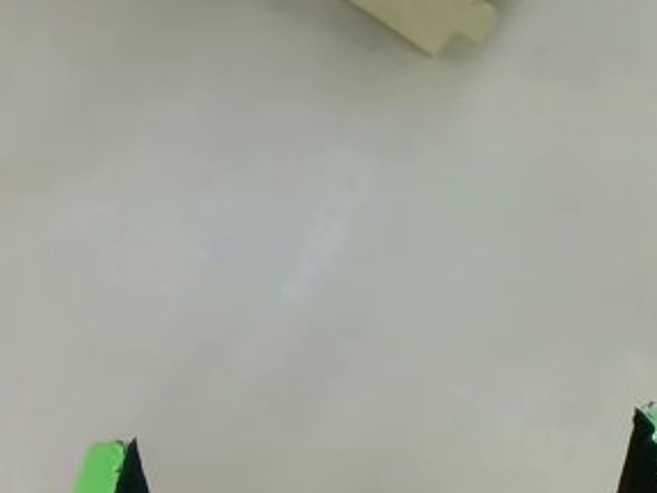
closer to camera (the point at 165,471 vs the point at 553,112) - the point at 165,471
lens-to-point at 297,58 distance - 390 millimetres
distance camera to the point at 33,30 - 372 millimetres
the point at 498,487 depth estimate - 375 millimetres
